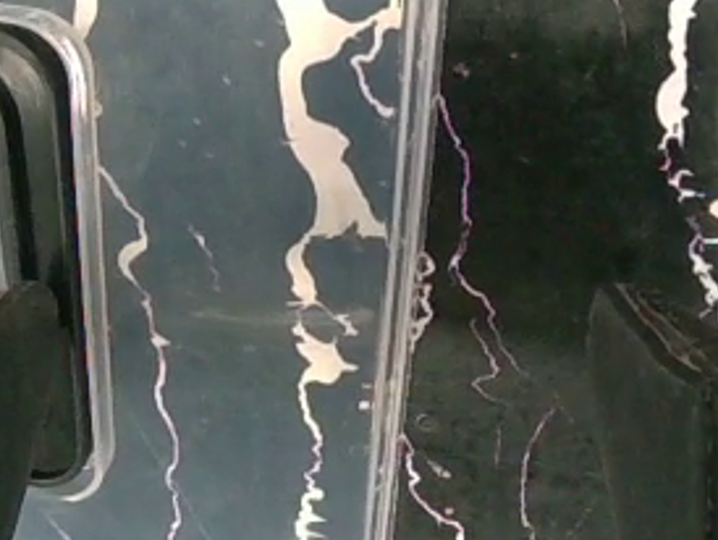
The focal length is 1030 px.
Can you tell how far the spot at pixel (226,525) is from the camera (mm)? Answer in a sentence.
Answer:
The camera is separated from the spot at pixel (226,525) by 200 mm.
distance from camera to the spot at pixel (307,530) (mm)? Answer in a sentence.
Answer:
In camera coordinates, the spot at pixel (307,530) has a depth of 196 mm.
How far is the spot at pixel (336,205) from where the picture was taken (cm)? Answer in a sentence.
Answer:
Seen from the camera, the spot at pixel (336,205) lies at a depth of 16.1 cm.
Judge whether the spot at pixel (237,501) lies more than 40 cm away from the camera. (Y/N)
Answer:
N.
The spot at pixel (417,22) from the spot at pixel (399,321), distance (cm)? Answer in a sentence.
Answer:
The segment joining the spot at pixel (417,22) and the spot at pixel (399,321) has a length of 5.0 cm.
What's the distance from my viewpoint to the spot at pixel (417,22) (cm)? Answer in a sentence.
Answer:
The estimated depth of the spot at pixel (417,22) from the camera is 14.3 cm.
